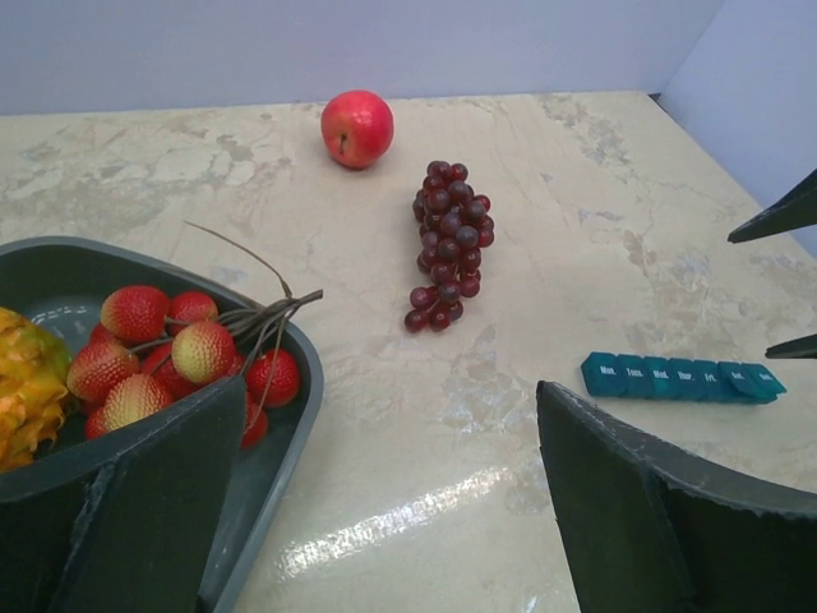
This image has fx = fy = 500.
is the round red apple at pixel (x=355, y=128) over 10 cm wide no
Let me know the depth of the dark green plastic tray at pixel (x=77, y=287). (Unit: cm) The dark green plastic tray at pixel (x=77, y=287) sits about 37.4 cm away.
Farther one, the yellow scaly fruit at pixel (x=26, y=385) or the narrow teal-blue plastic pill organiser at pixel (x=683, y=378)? The narrow teal-blue plastic pill organiser, I'd say.
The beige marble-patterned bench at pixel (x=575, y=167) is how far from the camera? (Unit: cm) I'd say 67.2 cm.
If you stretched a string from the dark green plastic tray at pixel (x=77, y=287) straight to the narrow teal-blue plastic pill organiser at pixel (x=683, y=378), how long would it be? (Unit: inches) ~20.7 in
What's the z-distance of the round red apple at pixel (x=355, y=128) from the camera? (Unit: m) It's about 0.513 m away.
